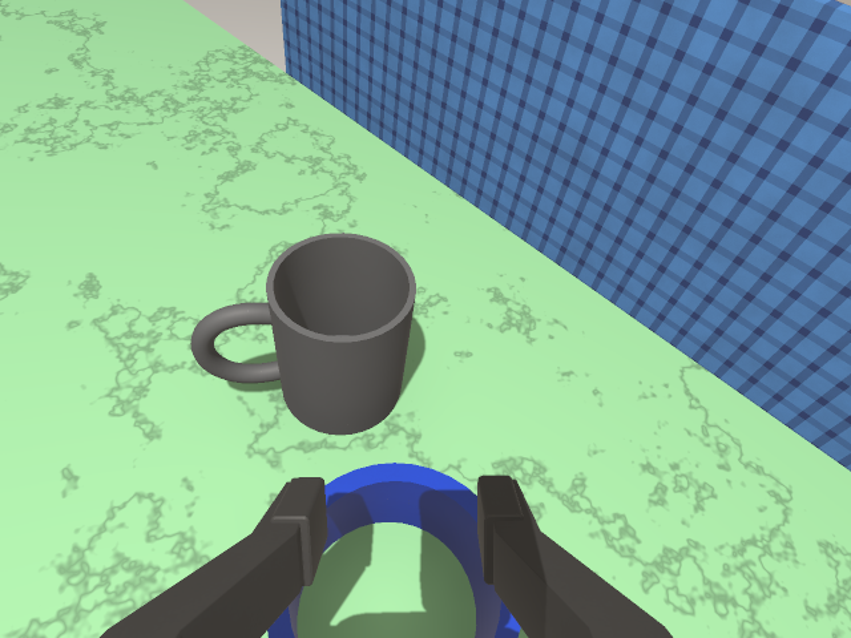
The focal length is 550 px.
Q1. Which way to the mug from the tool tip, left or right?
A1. Left

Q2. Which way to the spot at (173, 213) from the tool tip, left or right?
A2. Left

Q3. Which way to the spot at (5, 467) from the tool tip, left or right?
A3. Left

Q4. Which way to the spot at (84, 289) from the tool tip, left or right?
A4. Left

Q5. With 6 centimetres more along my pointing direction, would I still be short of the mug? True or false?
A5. True

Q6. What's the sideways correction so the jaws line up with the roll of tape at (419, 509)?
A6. 0.3 centimetres right

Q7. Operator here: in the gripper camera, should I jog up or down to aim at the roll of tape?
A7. Down

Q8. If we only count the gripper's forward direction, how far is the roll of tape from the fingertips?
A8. About 7.5 centimetres

